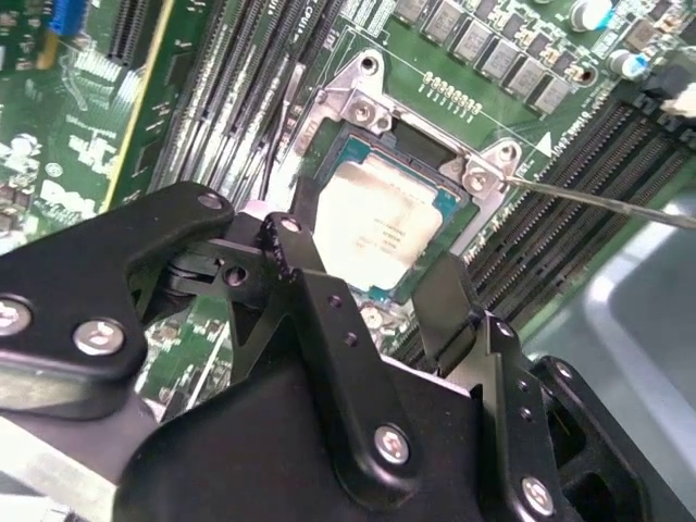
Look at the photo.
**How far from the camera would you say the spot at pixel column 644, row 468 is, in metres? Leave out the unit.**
0.091

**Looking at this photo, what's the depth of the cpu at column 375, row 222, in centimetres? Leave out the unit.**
15.7

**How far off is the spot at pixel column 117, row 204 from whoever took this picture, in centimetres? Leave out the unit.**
13.4

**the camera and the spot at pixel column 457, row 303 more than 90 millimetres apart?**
Yes.

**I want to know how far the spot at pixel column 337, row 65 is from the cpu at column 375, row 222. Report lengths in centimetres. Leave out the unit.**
5.4

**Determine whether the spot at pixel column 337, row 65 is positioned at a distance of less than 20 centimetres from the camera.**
Yes.

